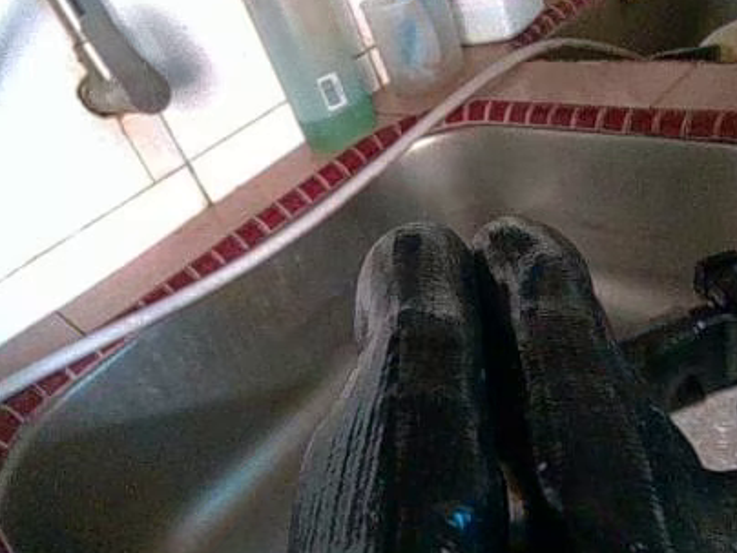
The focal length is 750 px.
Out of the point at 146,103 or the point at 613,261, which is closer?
the point at 146,103

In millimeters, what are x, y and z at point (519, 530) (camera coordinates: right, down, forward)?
(13, 22, 64)

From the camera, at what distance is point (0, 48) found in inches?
17.99

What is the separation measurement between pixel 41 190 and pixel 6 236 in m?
0.036

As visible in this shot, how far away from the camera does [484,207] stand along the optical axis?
0.565 meters

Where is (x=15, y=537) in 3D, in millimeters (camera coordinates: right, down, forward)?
(-172, 127, 376)

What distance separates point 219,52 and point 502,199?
24.2cm

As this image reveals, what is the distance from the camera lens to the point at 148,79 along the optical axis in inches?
17.79

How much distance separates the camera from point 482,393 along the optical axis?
6.8 cm

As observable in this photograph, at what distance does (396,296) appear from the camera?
81 millimetres

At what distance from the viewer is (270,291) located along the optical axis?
50.1 centimetres

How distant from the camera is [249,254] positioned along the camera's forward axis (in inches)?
19.27

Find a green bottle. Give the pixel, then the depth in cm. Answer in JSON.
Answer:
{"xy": [298, 19], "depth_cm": 52.2}

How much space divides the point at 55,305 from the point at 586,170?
37.4cm

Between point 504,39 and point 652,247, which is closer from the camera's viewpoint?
point 652,247

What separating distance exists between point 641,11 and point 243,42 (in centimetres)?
41.6

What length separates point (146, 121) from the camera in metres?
0.527

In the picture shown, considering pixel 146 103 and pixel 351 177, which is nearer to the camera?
pixel 146 103
